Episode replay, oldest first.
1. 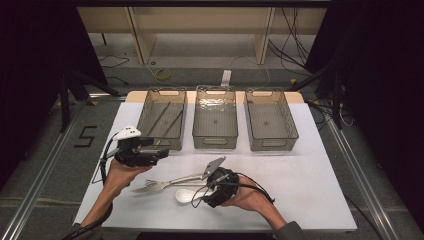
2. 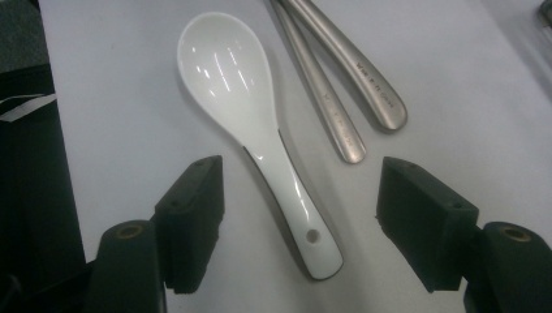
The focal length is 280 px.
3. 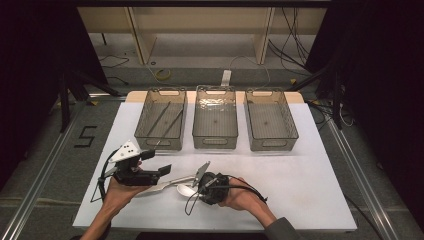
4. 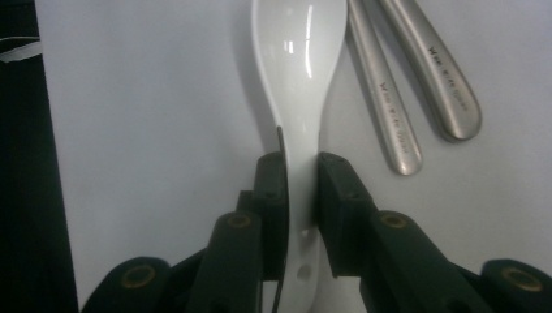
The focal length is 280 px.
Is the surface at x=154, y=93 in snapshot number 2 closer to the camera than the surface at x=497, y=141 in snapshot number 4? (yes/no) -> No.
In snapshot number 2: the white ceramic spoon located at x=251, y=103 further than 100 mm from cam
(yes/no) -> Yes.
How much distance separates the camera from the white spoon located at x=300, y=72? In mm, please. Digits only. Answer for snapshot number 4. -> 99
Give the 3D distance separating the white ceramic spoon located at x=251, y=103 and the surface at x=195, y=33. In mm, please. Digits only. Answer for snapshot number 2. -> 45
